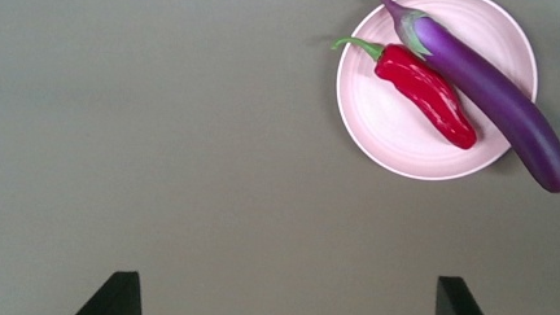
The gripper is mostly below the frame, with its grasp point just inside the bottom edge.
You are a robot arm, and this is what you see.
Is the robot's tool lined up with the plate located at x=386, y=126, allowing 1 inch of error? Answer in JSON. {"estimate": false}
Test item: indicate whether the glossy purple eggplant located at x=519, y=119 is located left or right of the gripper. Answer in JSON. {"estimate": "right"}
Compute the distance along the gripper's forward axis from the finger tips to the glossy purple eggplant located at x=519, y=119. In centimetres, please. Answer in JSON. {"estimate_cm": 30.4}
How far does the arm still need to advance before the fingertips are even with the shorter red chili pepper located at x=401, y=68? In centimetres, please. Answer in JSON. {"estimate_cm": 33.6}
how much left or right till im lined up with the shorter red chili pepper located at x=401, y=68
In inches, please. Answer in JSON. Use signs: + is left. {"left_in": -3.5}
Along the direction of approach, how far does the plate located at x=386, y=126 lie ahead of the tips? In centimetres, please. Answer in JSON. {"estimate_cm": 37.9}
